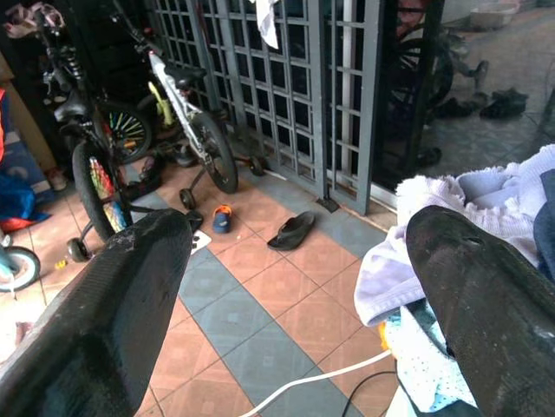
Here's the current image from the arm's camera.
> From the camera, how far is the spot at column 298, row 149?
145.8 centimetres
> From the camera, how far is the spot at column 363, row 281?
34.6 centimetres
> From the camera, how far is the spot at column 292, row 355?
94.7 centimetres
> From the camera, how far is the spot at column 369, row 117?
109.6 centimetres
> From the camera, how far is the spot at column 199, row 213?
142.5 centimetres
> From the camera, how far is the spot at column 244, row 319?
104.5 centimetres
